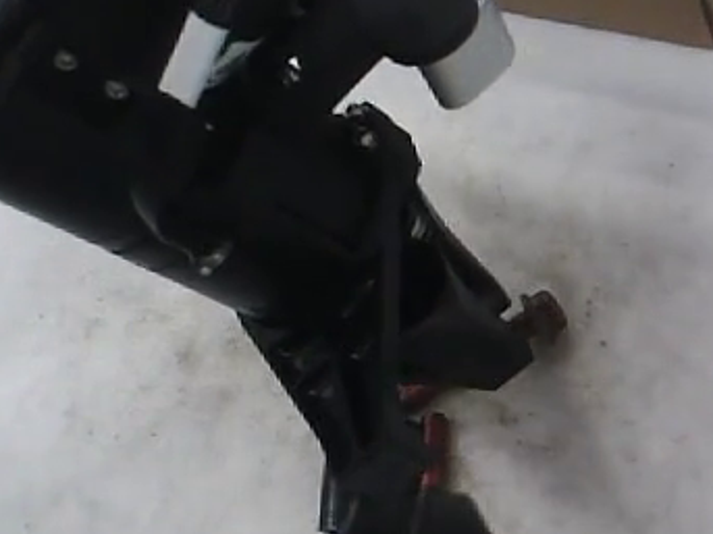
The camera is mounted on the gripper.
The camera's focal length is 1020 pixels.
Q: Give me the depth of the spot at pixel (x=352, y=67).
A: 24.8 centimetres
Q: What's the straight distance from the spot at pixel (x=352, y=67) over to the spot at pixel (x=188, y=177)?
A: 4.8 centimetres
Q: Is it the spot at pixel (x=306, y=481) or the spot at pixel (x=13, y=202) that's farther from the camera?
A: The spot at pixel (x=306, y=481)
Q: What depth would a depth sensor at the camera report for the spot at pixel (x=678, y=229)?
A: 35.7 centimetres
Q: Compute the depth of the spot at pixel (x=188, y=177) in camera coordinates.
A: 24.7 centimetres
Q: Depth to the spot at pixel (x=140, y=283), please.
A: 45.7 centimetres
